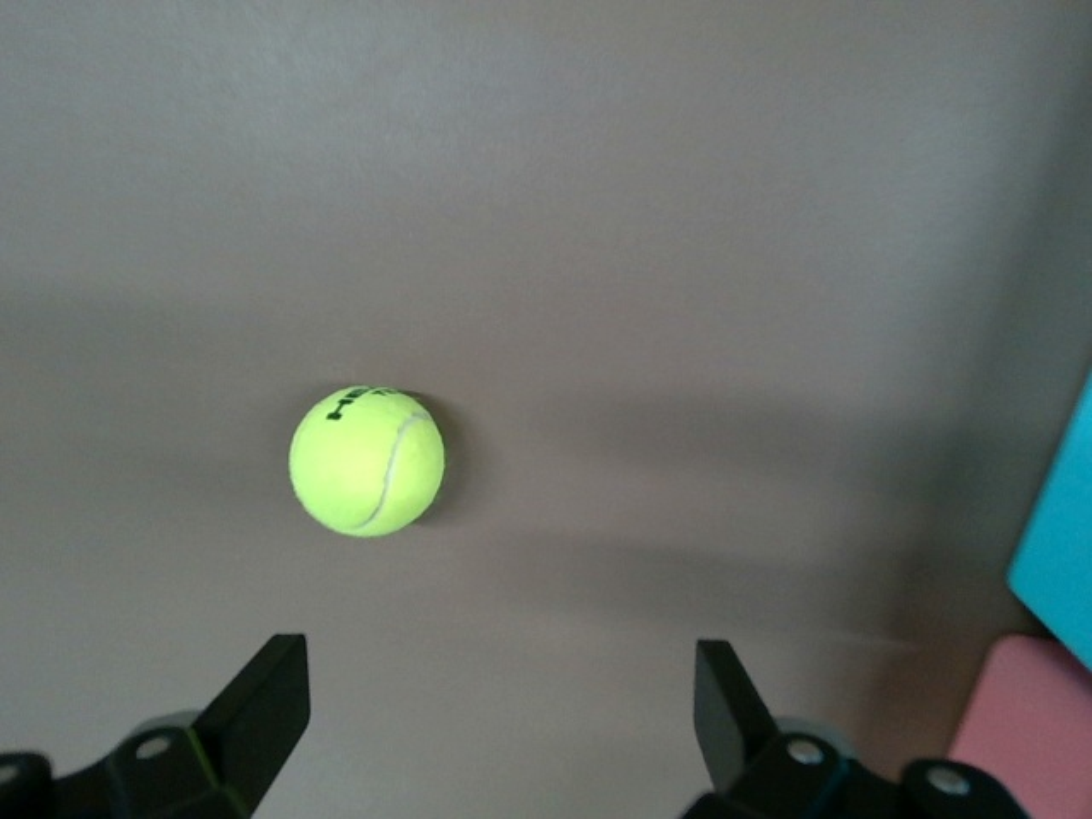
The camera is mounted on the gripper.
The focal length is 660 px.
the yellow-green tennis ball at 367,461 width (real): 64 mm
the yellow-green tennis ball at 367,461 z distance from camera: 259 mm
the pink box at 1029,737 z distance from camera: 320 mm
